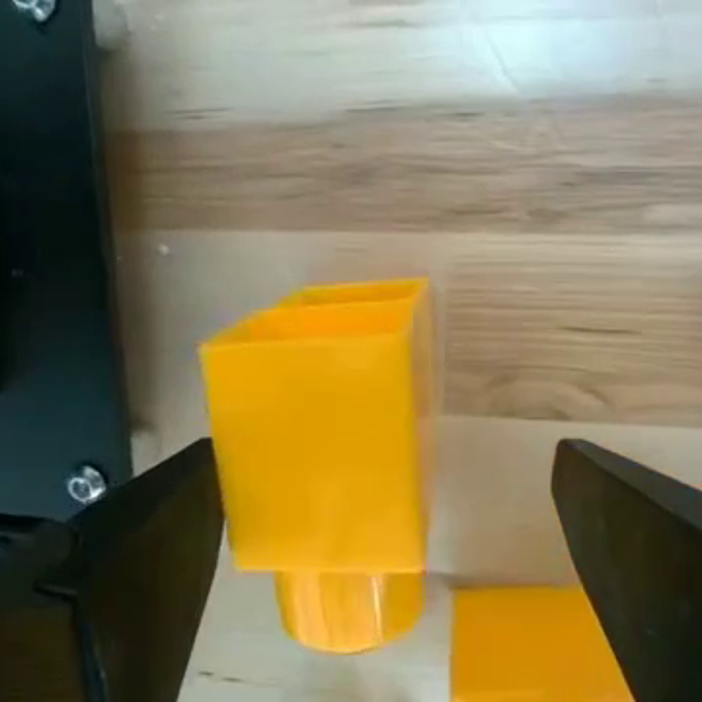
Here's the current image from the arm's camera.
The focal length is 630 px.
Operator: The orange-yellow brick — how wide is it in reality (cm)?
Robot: 3.1 centimeters
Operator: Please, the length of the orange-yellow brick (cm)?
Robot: 7.4 centimeters
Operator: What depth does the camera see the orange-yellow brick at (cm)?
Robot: 9.2 centimeters
